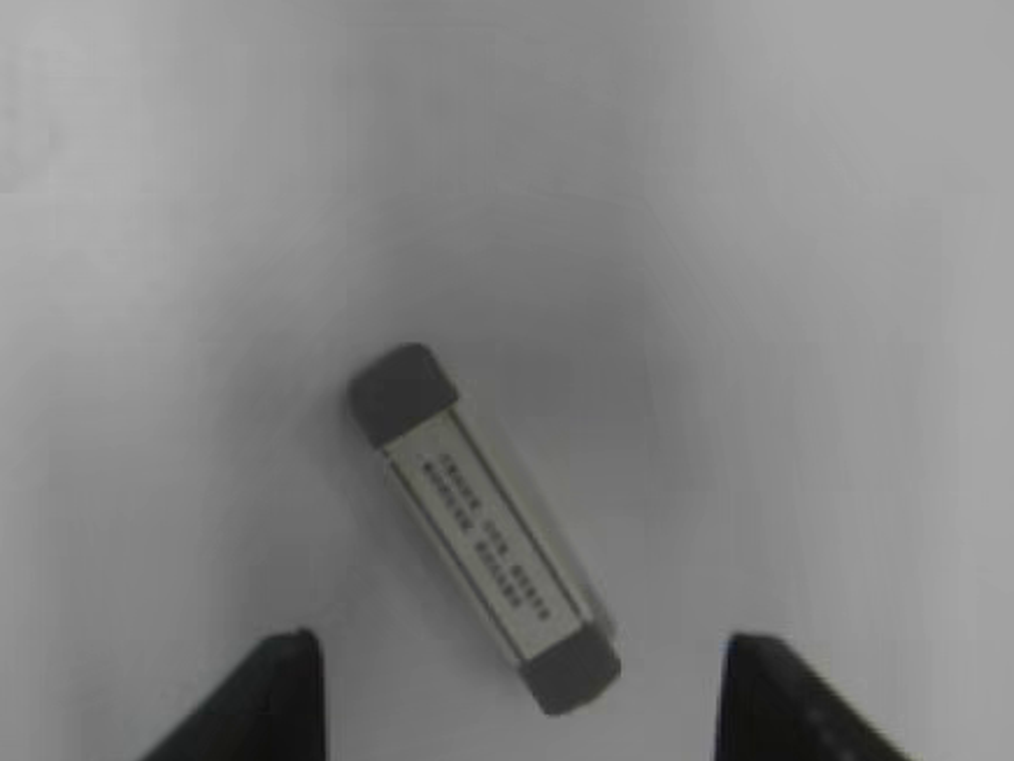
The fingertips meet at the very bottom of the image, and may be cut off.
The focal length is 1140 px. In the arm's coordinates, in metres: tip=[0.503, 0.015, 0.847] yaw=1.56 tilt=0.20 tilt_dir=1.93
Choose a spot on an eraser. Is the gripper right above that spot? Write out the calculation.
Eraser: at (456, 475)
Where the gripper would land: (437, 511)
Offset right in the image ~ 0.003 m
Offset up in the image ~ 0.006 m
Image right, in the arm's axes = (cos(yaw), sin(yaw)) = (cos(1.56), sin(1.56)) = (0.011, 1.000)
Image up, in the arm's axes = (-sin(yaw), cos(yaw)) = (-1.000, 0.011)
Move = offset right * image right + offset up * image up = 0.003 * (0.011, 1.000) + 0.006 * (-1.000, 0.011) = (-0.006, 0.003) m
Goal = tip + move = (0.503, 0.015) + (-0.006, 0.003) = (0.497, 0.018) m
Distance to move = sqrt((-0.006)**2 + 0.003**2) = 0.007 m
Lined up (within 0.02 m)? 0.007 < 0.02, so yes
